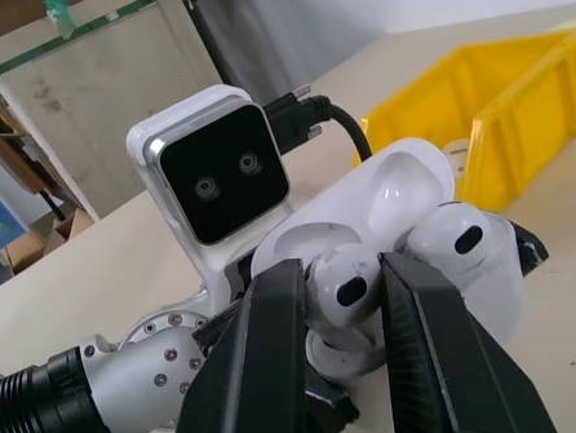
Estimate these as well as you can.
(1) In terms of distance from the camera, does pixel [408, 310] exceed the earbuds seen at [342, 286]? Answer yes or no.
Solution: no
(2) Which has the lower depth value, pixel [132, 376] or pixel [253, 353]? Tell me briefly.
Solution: Going with pixel [253, 353].
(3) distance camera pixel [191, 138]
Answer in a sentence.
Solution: I'd estimate 0.176 m.
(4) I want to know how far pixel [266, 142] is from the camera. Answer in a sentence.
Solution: That's 0.191 m.
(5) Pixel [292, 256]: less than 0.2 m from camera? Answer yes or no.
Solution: yes
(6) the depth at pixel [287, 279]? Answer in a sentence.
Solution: The depth is 0.082 m.
